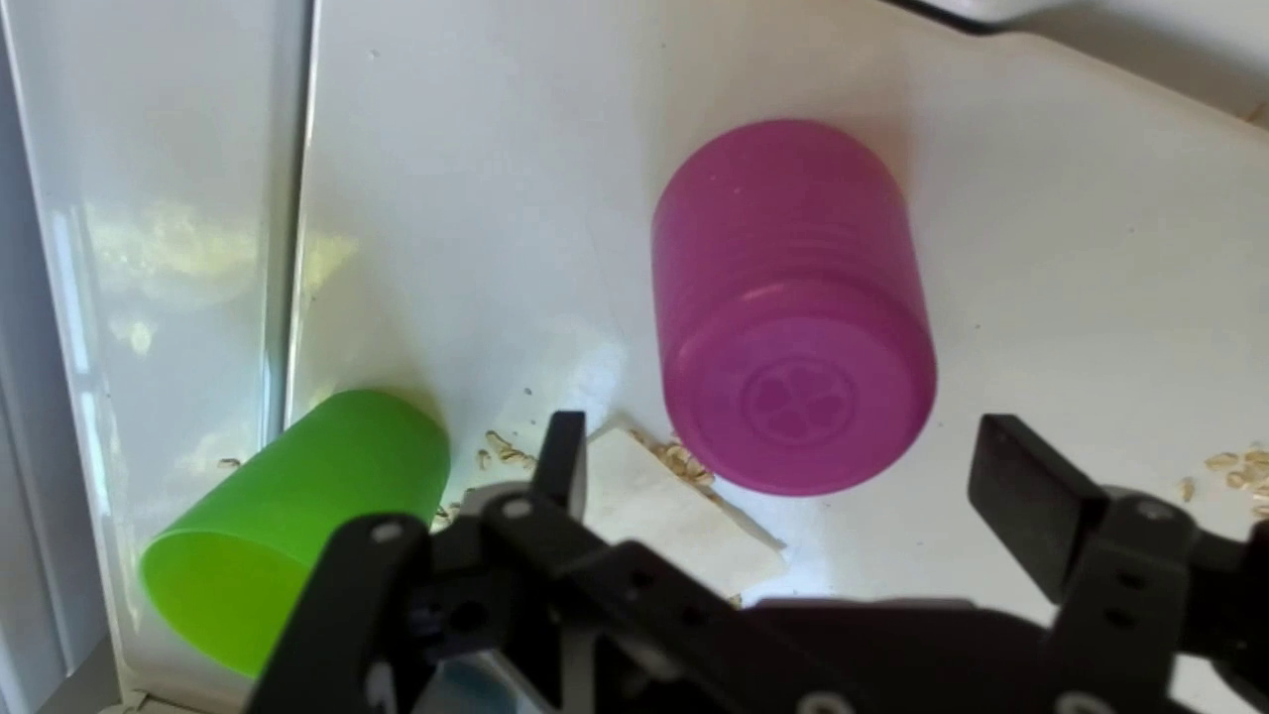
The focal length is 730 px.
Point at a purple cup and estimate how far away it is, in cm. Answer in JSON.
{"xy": [799, 375], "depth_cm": 14.5}
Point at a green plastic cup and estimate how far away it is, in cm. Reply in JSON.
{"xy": [354, 464], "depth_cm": 23.8}
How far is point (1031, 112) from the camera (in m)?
0.196
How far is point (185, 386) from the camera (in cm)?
29.1
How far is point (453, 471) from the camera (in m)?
0.295
